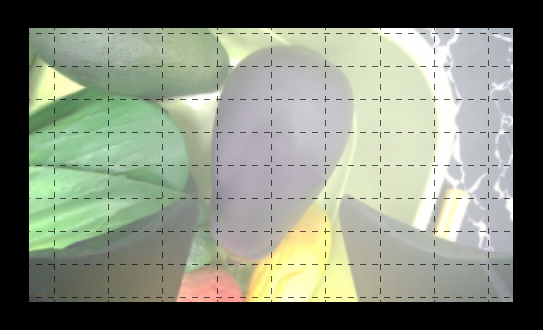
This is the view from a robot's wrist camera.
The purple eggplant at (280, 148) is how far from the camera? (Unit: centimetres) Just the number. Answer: 10.6
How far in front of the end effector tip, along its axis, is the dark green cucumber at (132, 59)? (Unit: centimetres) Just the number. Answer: 3.2
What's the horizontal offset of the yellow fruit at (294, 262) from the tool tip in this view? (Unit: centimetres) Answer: 1.7 to the right
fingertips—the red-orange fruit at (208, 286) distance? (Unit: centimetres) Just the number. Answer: 7.1
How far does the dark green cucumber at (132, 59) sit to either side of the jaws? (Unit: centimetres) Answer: 6.3 to the left
